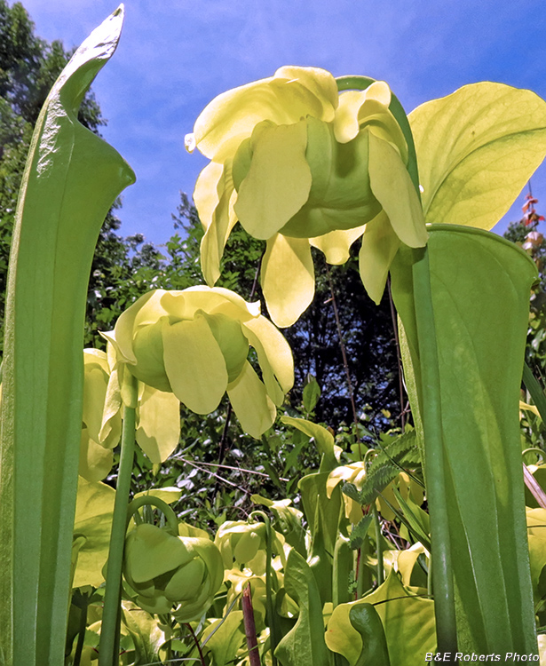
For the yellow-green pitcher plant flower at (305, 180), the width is 9.6 centimeters.
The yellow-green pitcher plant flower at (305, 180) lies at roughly 30.8 centimeters from the camera.
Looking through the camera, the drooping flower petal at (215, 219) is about 34.9 centimeters away.
